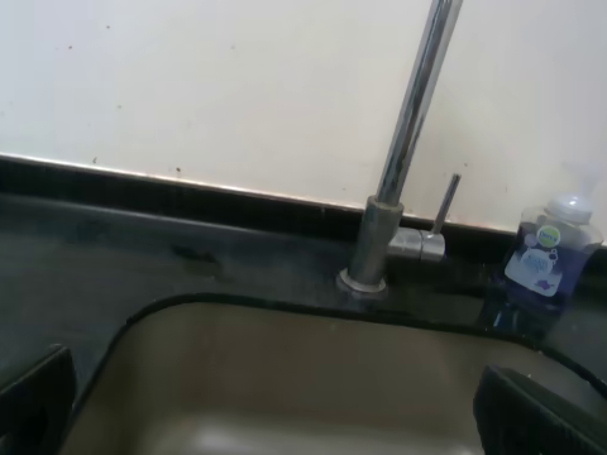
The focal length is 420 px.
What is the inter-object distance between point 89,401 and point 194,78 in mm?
327

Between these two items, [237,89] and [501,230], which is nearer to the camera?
[237,89]

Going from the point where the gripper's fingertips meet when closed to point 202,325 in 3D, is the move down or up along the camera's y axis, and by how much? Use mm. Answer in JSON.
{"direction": "down", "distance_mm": 46}

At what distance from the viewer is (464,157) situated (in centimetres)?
49.4

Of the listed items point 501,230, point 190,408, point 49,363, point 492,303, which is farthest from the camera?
point 501,230

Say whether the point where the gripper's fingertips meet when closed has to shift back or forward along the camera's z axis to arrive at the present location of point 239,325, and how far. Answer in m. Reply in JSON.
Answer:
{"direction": "forward", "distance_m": 0.252}

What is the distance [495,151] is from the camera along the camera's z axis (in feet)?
1.620

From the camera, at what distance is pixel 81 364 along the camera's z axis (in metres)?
0.280

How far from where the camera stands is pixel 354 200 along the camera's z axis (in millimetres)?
507

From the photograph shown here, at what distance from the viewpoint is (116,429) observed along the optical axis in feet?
0.829

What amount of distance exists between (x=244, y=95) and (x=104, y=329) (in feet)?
0.906

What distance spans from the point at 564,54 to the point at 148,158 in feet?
1.526

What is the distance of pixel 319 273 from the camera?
439mm

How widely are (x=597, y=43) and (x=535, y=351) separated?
0.325m

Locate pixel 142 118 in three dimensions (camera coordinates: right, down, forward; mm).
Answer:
(-180, -122, 451)

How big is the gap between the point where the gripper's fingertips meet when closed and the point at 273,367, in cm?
25.1

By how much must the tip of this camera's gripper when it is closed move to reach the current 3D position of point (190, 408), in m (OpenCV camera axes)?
(-0.075, 0.094, 0.193)

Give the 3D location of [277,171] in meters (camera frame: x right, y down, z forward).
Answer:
(-0.031, -0.066, 0.486)

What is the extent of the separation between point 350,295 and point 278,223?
132mm

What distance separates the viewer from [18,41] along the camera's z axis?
0.410 meters

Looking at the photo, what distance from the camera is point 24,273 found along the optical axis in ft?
1.157

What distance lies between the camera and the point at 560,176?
51.2 cm

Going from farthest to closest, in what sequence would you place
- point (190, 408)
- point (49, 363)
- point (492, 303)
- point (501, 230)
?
1. point (501, 230)
2. point (492, 303)
3. point (190, 408)
4. point (49, 363)

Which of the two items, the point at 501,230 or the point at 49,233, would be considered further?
the point at 501,230

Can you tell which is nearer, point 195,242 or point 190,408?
point 190,408

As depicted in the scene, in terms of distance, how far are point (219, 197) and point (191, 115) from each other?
9.6 centimetres

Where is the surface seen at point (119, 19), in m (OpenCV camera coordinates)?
(-0.187, -0.211, 0.408)
